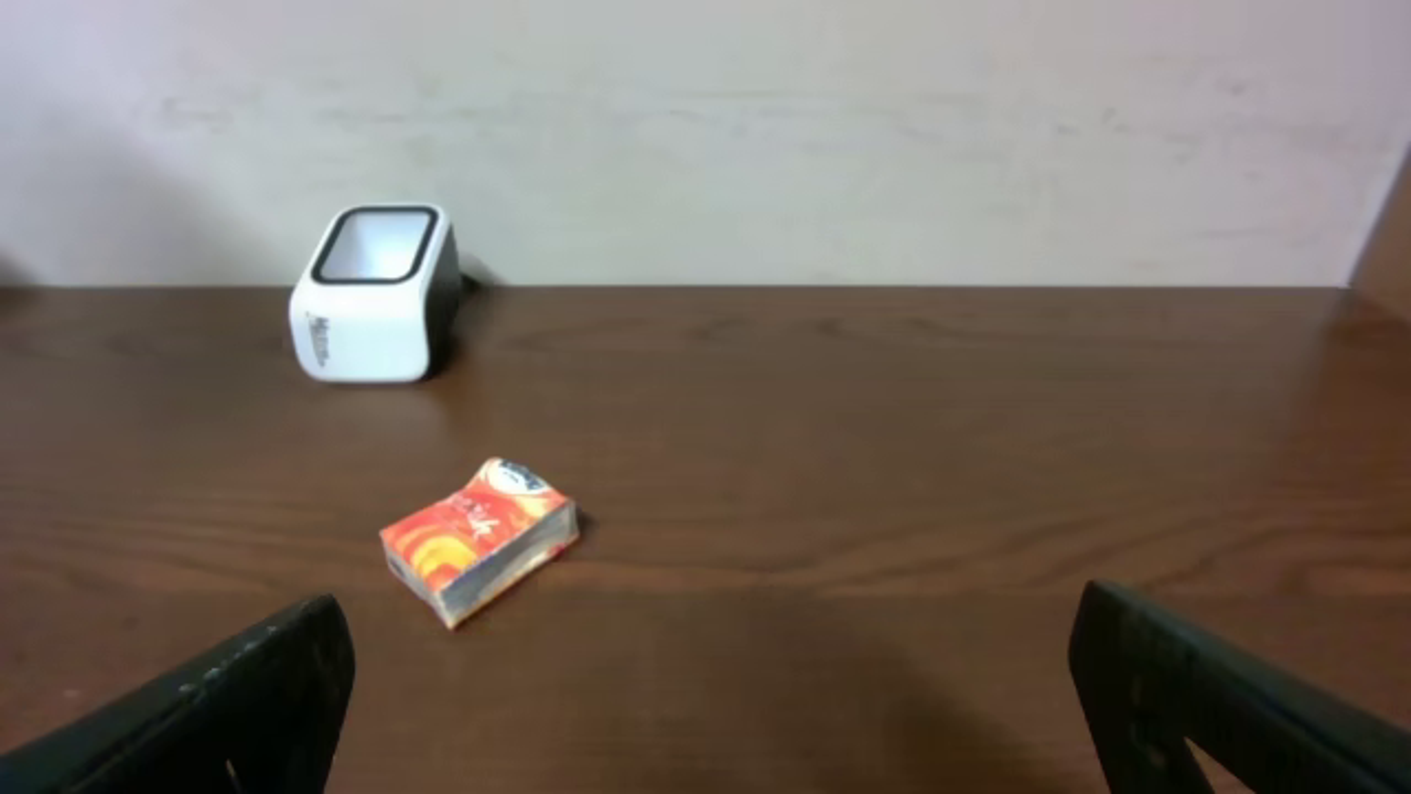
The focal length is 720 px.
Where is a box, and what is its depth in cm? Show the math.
Pixel: (468, 543)
Edges: (453, 494), (513, 581)
Apparent span = √((513 − 453)² + (581 − 494)²) = 106 px
Physical span ≈ 4.7 cm
Depth = focal length × physical span ÷ apparent span = 720 × 4.7 ÷ 106 = 31.9 cm
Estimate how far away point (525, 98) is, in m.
0.526
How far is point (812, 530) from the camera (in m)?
0.346
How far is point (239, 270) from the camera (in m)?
0.599
